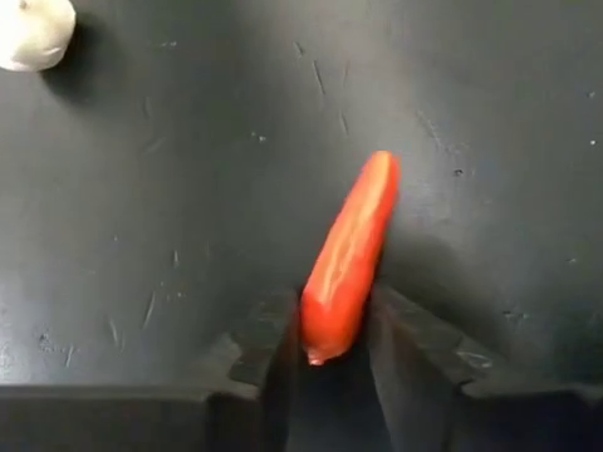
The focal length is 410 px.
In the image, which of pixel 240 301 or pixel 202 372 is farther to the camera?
pixel 240 301

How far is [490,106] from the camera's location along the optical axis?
106 millimetres

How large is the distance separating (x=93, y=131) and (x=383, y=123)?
0.297 feet

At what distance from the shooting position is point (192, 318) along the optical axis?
0.375 feet

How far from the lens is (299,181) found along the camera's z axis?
4.45 inches

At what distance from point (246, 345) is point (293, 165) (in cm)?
5.9

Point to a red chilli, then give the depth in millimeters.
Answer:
[348, 252], 96 millimeters

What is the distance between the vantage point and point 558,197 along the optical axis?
100 millimetres

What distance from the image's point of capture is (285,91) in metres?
0.12

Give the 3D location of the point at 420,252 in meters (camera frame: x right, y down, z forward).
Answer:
(0.030, 0.007, 0.105)

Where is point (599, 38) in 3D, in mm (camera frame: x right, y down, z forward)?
(75, -47, 103)

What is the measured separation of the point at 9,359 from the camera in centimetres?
12.4

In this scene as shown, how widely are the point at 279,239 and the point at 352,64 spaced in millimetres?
53

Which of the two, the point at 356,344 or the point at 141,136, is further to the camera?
the point at 141,136

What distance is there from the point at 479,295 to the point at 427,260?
0.01 meters

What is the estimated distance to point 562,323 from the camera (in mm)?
96

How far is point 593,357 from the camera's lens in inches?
3.71

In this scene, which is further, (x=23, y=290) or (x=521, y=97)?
(x=23, y=290)
